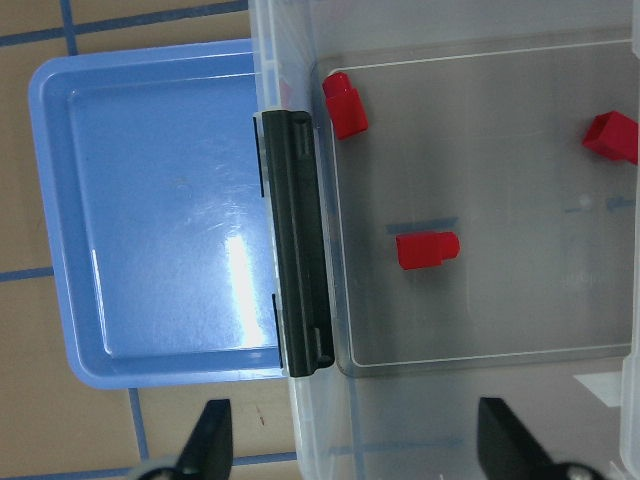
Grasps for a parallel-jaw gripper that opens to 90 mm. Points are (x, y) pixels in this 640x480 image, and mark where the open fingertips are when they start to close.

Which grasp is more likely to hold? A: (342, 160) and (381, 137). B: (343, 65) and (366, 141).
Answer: B

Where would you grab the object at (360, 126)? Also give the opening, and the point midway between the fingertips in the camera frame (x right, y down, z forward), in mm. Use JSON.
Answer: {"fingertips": [[317, 117], [368, 97]], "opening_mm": 53, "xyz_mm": [18, -130, 456]}

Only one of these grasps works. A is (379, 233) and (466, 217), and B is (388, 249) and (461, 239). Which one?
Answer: B

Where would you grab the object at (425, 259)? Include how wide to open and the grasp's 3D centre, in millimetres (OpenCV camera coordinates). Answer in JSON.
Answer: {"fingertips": [[422, 221], [427, 272]], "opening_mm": 53, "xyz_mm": [102, 8, 469]}

